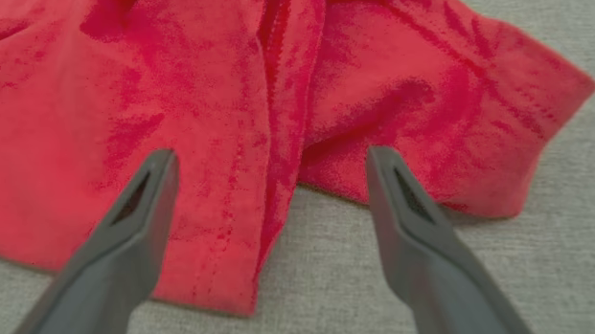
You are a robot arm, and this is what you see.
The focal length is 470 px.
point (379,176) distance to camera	10 cm
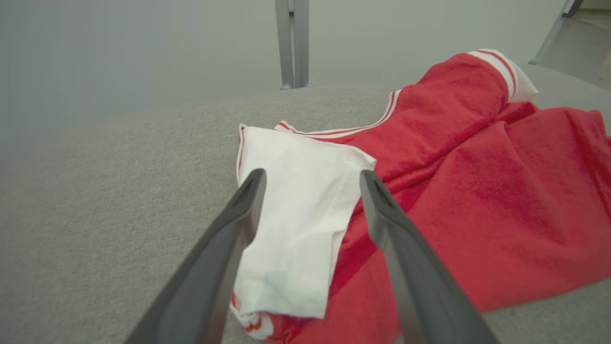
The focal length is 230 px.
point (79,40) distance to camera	48 cm
